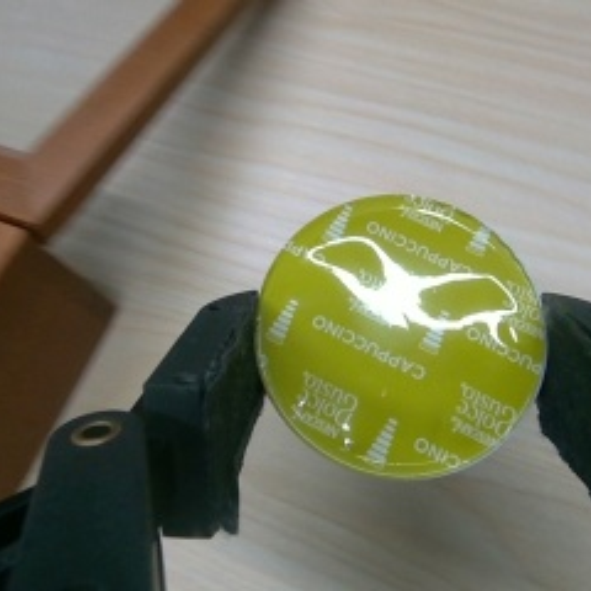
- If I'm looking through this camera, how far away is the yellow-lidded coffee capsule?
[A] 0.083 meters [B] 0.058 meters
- [A] 0.083 meters
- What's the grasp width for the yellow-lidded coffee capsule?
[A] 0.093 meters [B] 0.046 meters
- [B] 0.046 meters
